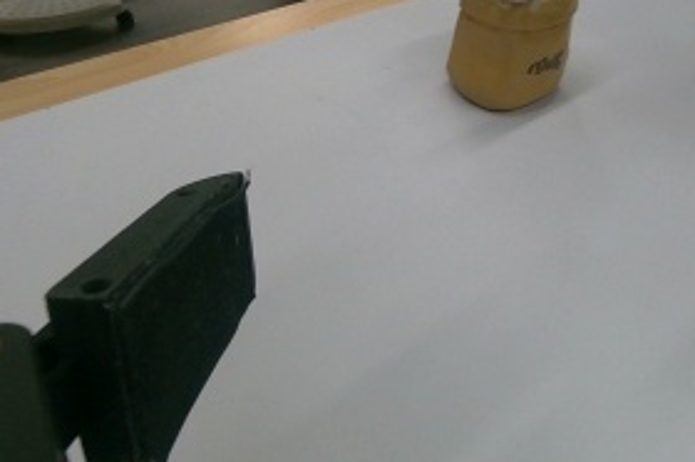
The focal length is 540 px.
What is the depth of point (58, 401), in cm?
5.8
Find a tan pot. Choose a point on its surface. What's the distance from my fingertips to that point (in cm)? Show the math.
Where the fingertips would meet: pixel (473, 201), depth ≈ 11.4 cm
Tan pot: pixel (510, 53), depth ≈ 33.9 cm
Ahead = object depth − fingertip depth = 33.9 − 11.4 = 22.5 cm
Right of the fingertips ≈ 4.2 cm
Down from the fingertips ≈ -7.8 cm
Distance = √(ahead² + right² + down²) = √(22.5² + 4.2² + (-7.8)²) = 24.2 cm
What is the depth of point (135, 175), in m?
0.309
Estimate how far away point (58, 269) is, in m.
0.256
